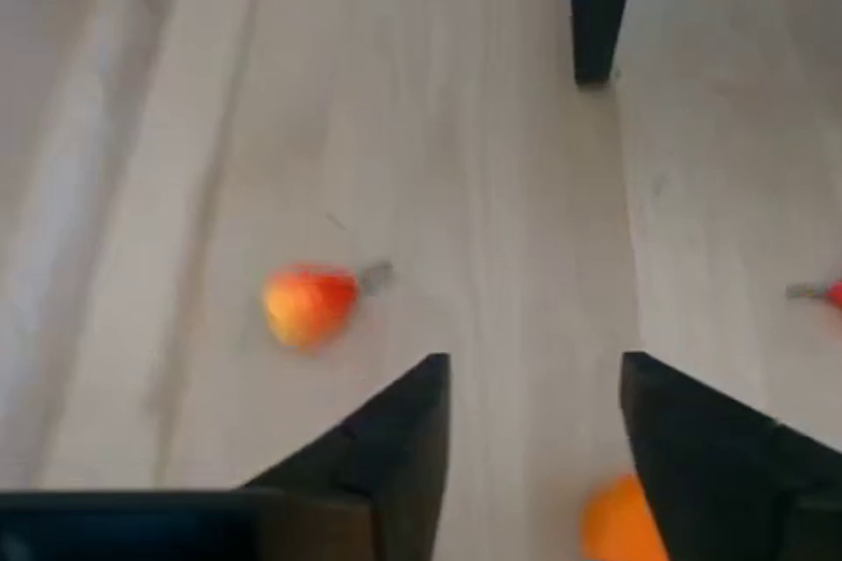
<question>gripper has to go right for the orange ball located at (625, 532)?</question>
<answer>Yes</answer>
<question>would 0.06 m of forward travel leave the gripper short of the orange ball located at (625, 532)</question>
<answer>No</answer>
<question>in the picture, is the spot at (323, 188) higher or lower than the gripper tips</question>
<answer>Higher</answer>
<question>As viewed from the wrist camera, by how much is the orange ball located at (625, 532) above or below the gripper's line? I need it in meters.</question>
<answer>0.079 m down</answer>
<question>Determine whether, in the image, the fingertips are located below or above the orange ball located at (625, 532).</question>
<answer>Above</answer>
